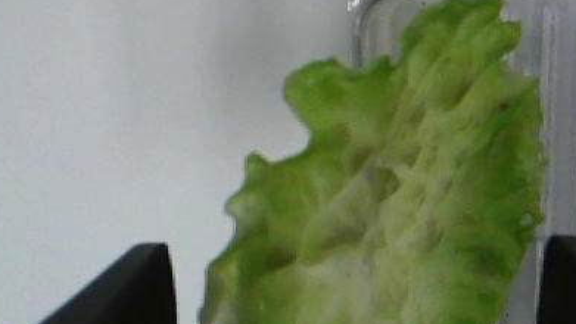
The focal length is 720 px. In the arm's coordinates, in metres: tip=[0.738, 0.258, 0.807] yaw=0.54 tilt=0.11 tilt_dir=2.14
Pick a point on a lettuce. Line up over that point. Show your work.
Lettuce: pixel (374, 254)
Going straight down, the gripper lands at: (352, 256)
Error right in the image ≈ 0.005 m
Error up in the image ≈ -0.004 m
Image right, in the arm's axes = (cos(yaw), sin(yaw)) = (cos(0.54), sin(0.54)) = (0.858, 0.514)
Image up, in the arm's axes = (-sin(yaw), cos(yaw)) = (-0.514, 0.858)
Move = error right * image right + error up * image up = 0.005 * (0.858, 0.514) + (-0.004) * (-0.514, 0.858) = (0.006, -0.001) m
Target = tip + move = (0.738, 0.258) + (0.006, -0.001) = (0.744, 0.257) m
Length of the move = sqrt(0.006^2 + (-0.001)^2) = 0.006 m
Lined up to begin with (within 0.02 m)? 0.006 < 0.02, so yes
